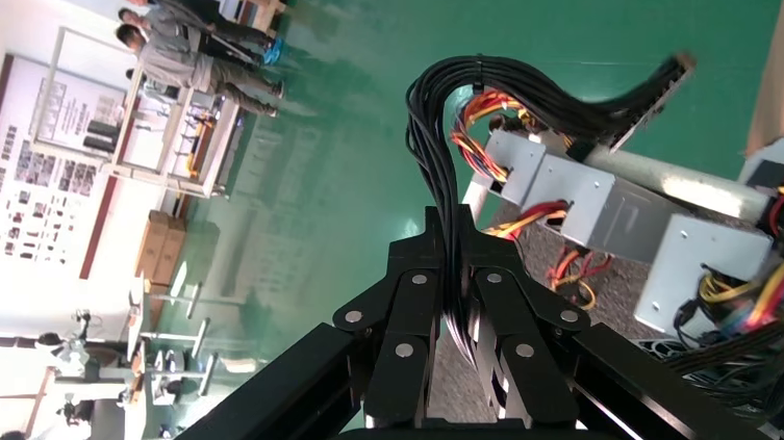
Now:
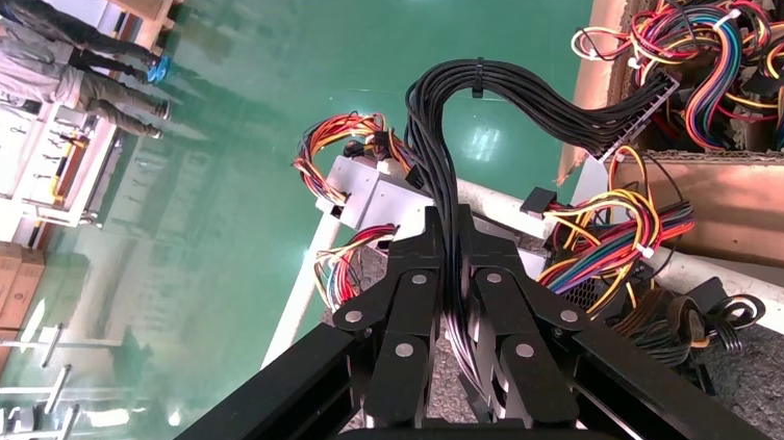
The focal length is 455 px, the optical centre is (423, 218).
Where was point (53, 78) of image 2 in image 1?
[189, 66]
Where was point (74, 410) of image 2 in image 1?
[214, 357]
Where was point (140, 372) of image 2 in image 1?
[263, 328]
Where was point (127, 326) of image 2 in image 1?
[251, 286]
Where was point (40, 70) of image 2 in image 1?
[179, 59]
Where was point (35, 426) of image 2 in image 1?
[185, 368]
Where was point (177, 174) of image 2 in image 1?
[291, 149]
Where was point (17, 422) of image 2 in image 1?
[172, 363]
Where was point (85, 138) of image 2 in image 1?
[213, 119]
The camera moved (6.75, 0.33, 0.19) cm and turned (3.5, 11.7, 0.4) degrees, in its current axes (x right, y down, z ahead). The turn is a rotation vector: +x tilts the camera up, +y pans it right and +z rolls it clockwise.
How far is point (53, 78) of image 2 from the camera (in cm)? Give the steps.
Match in image 1: (189, 66)
Lens distortion: small
With the camera's turn undone = (189, 66) rotated by (-3.5, -11.7, -0.4) degrees = (61, 80)
Shift in x = 61 - 53 = 8 px, too small to triangulate
Depth: about 335.1 cm
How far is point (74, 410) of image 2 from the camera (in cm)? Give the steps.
Match in image 1: (214, 357)
Lens distortion: small
With the camera's turn undone = (214, 357) rotated by (-3.5, -11.7, -0.4) degrees = (82, 411)
Shift in x = 82 - 74 = 8 px, too small to triangulate
Depth: about 349.6 cm
